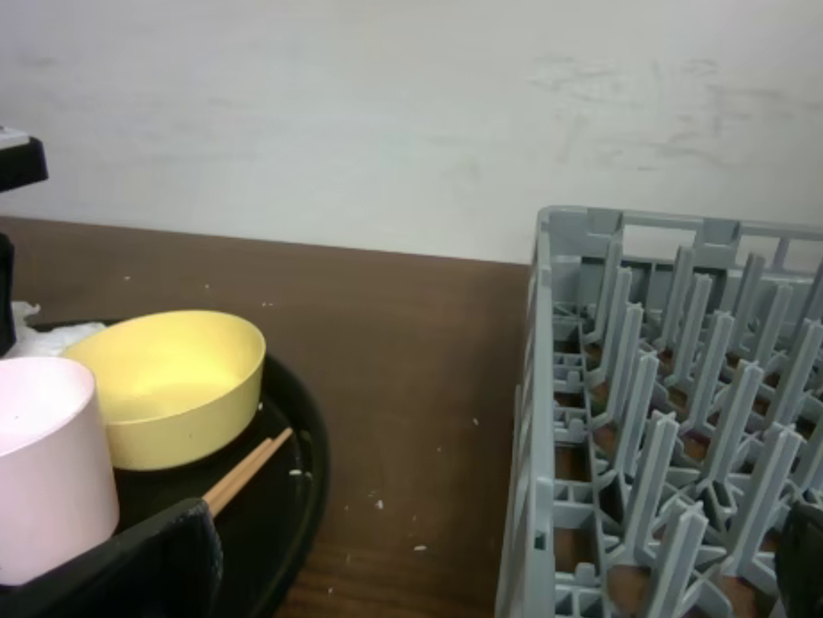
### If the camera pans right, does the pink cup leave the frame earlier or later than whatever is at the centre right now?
earlier

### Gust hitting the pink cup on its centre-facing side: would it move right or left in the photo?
left

